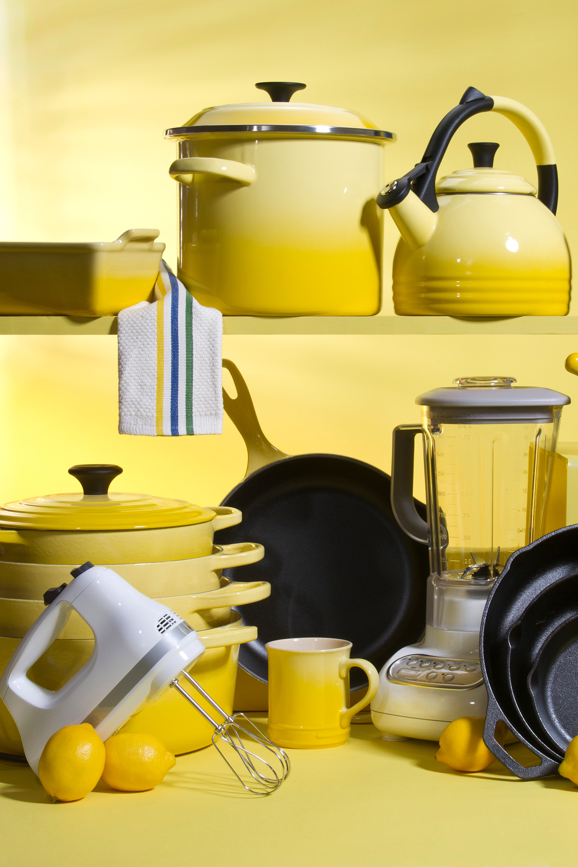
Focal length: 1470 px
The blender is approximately 0.18 meters in width.
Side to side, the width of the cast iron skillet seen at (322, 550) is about 0.25 meters.
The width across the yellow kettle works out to 0.23 meters.
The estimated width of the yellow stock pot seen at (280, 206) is 0.23 meters.
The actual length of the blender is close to 0.41 meters.
